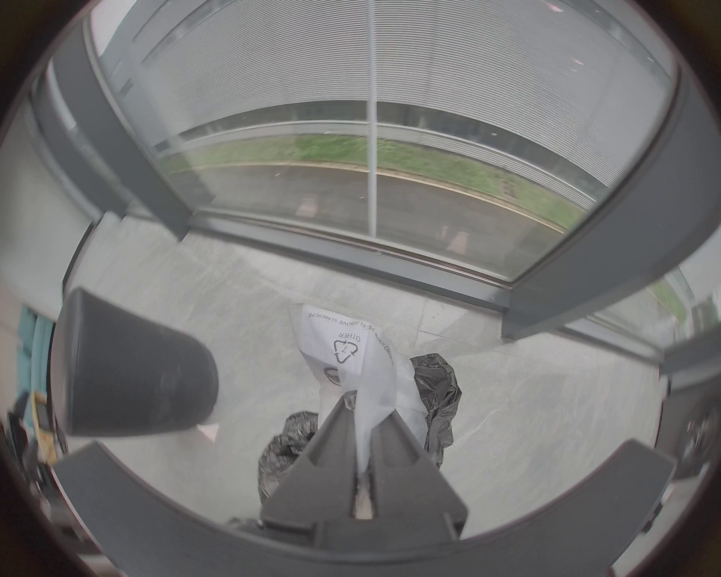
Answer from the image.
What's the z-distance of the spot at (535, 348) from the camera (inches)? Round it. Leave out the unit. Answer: 19
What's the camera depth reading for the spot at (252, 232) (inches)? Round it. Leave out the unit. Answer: 27
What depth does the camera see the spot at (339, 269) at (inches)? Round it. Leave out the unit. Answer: 25
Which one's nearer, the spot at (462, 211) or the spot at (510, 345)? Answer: spot at (462, 211)
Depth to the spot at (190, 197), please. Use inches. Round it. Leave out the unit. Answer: 27
